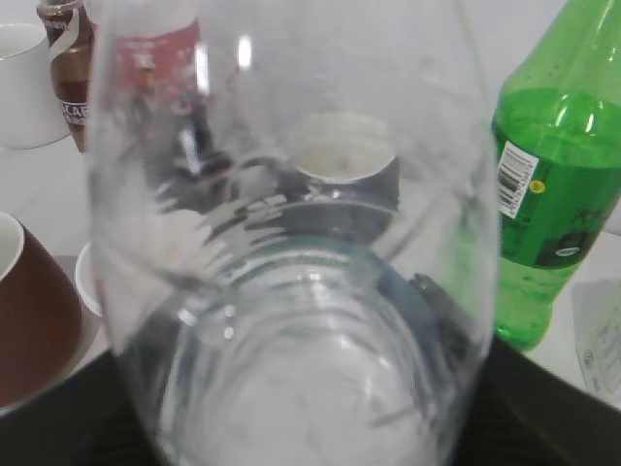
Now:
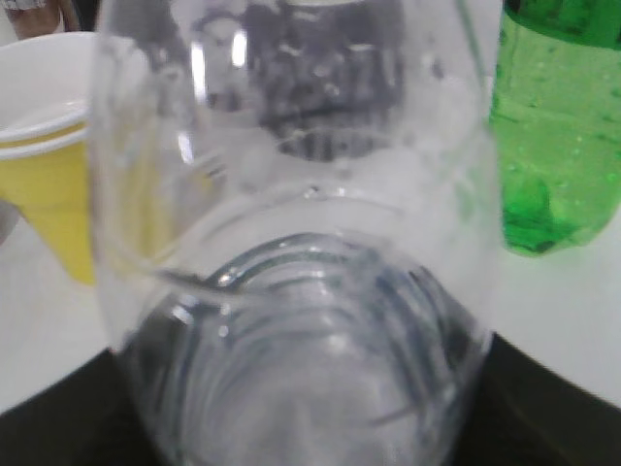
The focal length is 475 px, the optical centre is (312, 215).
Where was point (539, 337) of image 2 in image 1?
hidden
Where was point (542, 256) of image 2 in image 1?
hidden
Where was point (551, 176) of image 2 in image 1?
[499, 320]
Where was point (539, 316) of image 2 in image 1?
hidden
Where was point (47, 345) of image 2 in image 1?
hidden
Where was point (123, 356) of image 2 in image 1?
on the gripper
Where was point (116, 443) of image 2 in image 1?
on the gripper
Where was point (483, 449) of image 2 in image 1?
on the gripper
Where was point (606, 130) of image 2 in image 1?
[533, 299]
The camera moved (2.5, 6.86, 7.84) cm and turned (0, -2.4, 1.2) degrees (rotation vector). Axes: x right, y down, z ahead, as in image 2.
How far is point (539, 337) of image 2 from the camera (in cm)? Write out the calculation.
Match in image 1: hidden, so can't triangulate
Depth ~ 16.3 cm
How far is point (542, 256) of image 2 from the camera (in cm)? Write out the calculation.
Match in image 1: hidden, so can't triangulate
Depth ~ 19.1 cm
